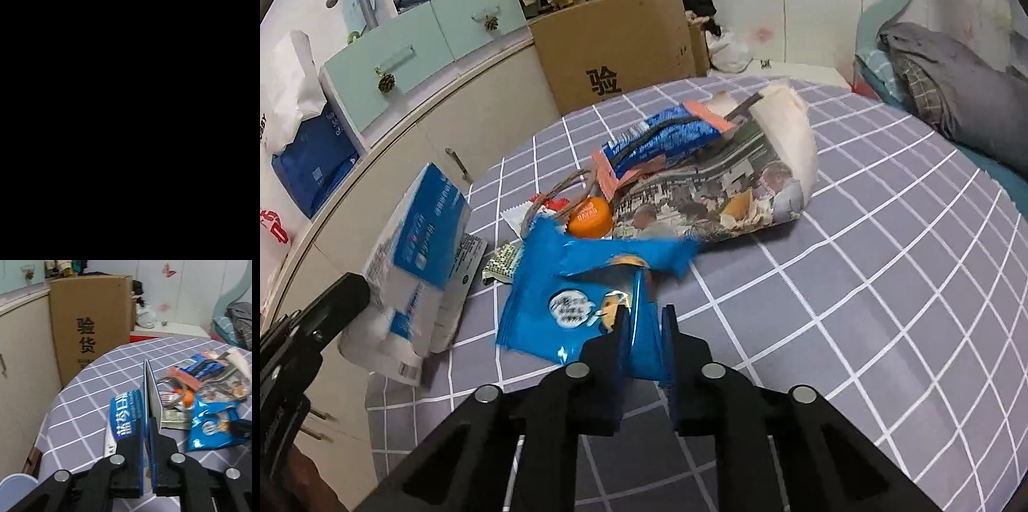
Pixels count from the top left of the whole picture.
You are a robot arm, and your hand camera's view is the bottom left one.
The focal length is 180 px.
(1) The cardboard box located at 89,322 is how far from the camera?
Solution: about 92.4 cm
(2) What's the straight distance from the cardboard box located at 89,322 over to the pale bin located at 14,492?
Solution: about 93.1 cm
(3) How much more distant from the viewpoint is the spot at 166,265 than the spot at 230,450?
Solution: about 106.3 cm
